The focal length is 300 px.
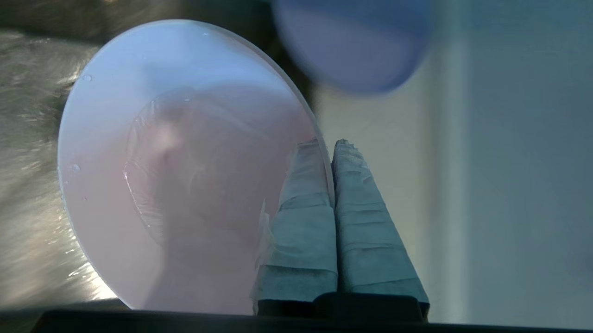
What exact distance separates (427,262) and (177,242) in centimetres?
29.0

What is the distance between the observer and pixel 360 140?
1.094 ft

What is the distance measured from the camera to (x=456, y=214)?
360 millimetres

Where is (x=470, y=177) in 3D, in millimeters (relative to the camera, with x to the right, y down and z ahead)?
(211, 13, 363)

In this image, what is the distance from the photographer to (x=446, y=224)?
356 mm

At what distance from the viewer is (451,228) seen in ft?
1.174

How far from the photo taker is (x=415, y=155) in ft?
1.142

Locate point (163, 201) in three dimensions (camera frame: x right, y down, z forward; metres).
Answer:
(-0.080, 0.020, 0.177)

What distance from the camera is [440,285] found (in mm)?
353

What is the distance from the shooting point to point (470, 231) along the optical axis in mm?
362

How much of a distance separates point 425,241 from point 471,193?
0.085 meters

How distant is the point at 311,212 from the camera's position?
0.299 ft

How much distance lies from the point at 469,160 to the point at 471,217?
70 millimetres

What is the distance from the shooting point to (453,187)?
1.179 ft

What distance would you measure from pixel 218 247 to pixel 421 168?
0.261m

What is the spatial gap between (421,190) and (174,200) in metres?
0.277

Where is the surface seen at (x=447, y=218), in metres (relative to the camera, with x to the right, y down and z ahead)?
(0.179, 0.062, 0.357)
